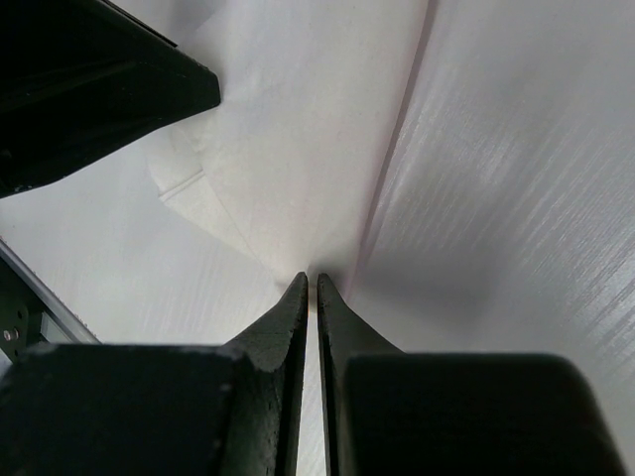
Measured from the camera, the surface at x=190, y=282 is 19.5 cm away.
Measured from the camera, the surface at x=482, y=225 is 12.0 cm away.
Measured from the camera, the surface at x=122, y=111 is 12.8 cm away.
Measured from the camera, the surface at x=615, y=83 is 9.7 cm away.
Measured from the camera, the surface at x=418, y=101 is 12.1 cm away.
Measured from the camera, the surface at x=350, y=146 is 13.4 cm away.
